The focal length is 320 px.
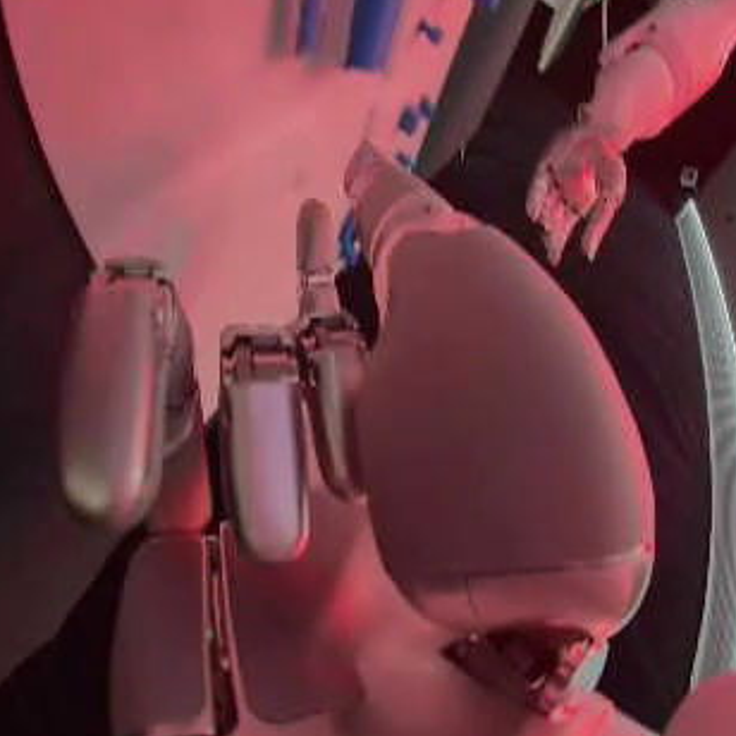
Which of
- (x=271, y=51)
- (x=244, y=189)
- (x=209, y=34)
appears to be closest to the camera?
(x=209, y=34)

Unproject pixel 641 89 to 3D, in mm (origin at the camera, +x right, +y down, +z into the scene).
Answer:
(326, -246, 225)

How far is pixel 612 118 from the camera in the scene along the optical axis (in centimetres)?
27.0

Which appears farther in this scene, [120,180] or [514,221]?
[514,221]

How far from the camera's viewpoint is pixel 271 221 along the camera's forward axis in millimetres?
215

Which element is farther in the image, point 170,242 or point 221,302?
point 221,302

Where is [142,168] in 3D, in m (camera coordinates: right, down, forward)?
(-0.099, -0.063, 0.105)

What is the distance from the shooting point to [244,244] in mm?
205

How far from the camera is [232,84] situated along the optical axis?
11.6 cm

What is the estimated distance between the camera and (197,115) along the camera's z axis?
11.3 cm

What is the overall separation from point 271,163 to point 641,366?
5.556 ft

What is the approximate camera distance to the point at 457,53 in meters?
0.304

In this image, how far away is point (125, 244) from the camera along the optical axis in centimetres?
12.1

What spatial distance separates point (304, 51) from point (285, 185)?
0.293 ft

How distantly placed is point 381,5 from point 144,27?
0.116 meters

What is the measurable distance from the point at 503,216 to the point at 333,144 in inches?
45.80

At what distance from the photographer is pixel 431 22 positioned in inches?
7.89

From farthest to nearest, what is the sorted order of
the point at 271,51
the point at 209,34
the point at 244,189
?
1. the point at 244,189
2. the point at 271,51
3. the point at 209,34

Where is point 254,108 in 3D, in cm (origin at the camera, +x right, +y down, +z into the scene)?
(-6.2, -10.6, 13.7)

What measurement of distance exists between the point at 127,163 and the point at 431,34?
0.745 ft

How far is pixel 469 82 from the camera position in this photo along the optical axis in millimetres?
422
